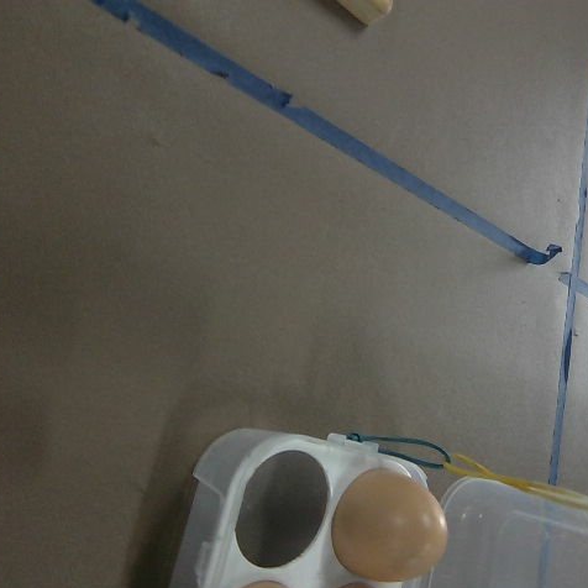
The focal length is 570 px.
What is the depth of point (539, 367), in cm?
39.7
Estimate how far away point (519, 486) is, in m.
0.229
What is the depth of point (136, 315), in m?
0.209
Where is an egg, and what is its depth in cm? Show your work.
Pixel: (390, 524)
Edges: (335, 510), (445, 546)
Size in pixels = √((445 - 335)² + (546 - 510)²) = 116 px
Actual size ≈ 4.6 cm
Depth = focal length · actual size / size in pixels = 570 · 4.6 / 116 = 22.6 cm
